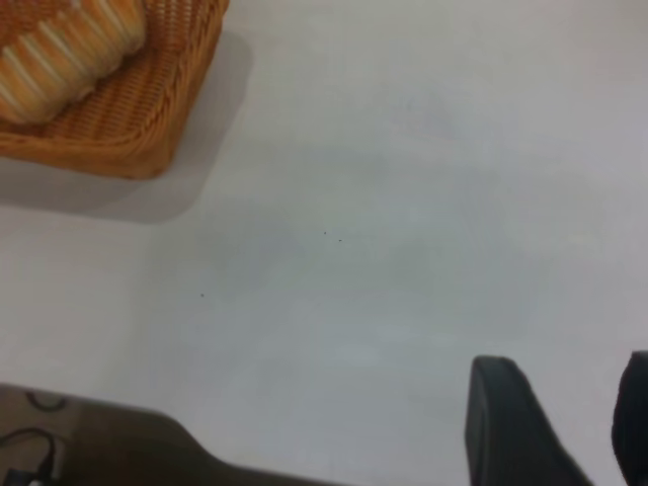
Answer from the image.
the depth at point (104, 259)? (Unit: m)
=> 0.457 m
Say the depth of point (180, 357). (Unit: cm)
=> 42.3 cm
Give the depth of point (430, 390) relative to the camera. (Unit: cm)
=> 41.0 cm
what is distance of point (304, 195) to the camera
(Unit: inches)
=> 18.8 in
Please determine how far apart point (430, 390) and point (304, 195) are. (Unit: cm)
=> 17.4 cm
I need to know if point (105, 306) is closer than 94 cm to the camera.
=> Yes
